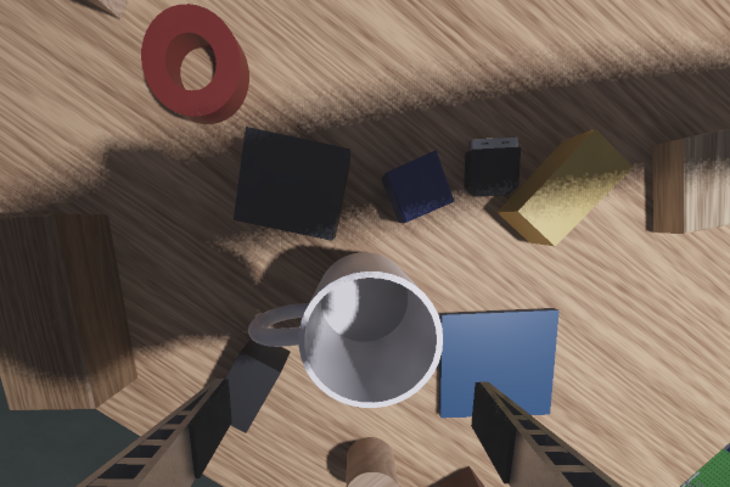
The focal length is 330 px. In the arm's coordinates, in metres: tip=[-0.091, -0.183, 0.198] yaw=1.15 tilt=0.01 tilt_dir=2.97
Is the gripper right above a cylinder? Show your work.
Cylinder: at (371, 479)
Where the gripper would land: (351, 303)
Gap right in the picture ≈ 0.015 m
Gap up in the picture ≈ -0.124 m
Picture right, in the arm's axes = (cos(yaw), sin(yaw)) = (cos(1.15), sin(1.15)) = (0.408, 0.913)
Picture up, in the arm's axes = (-sin(yaw), cos(yaw)) = (-0.913, 0.408)
Move = gap right × picture right + gap up × picture up = 0.015 × (0.408, 0.913) + (-0.124) × (-0.913, 0.408) = (0.119, -0.037) m
Target = tip + move = (-0.091, -0.183) + (0.119, -0.037) = (0.028, -0.220) m
Length of the move = √(0.119² + (-0.037)²) = 0.125 m
Lined up (within 0.02 m)? 0.125 ≥ 0.02, so no
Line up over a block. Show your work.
Block: at (253, 380)
Where the gripper would land: (351, 303)
Gap right in the picture ≈ -0.067 m
Gap up in the picture ≈ -0.048 m
Picture right, in the arm's axes = (cos(yaw), sin(yaw)) = (cos(1.15), sin(1.15)) = (0.408, 0.913)
Picture up, in the arm's axes = (-sin(yaw), cos(yaw)) = (-0.913, 0.408)
Move = gap right × picture right + gap up × picture up = -0.067 × (0.408, 0.913) + (-0.048) × (-0.913, 0.408) = (0.016, -0.081) m
Target = tip + move = (-0.091, -0.183) + (0.016, -0.081) = (-0.075, -0.264) m
Length of the move = √(0.016² + (-0.081)²) = 0.083 m
Lined up to begin with (within 0.02 m)? 0.083 ≥ 0.02, so no
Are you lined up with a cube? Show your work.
Cube: at (417, 188)
Where the gripper would land: (351, 303)
Gap right in the picture ≈ 0.041 m
Gap up in the picture ≈ 0.081 m
Picture right, in the arm's axes = (cos(yaw), sin(yaw)) = (cos(1.15), sin(1.15)) = (0.408, 0.913)
Picture up, in the arm's axes = (-sin(yaw), cos(yaw)) = (-0.913, 0.408)
Move = gap right × picture right + gap up × picture up = 0.041 × (0.408, 0.913) + 0.081 × (-0.913, 0.408) = (-0.057, 0.070) m
Target = tip + move = (-0.091, -0.183) + (-0.057, 0.070) = (-0.148, -0.113) m
Length of the move = √((-0.057)² + 0.070²) = 0.090 m
Lined up (within 0.02 m)? 0.090 ≥ 0.02, so no
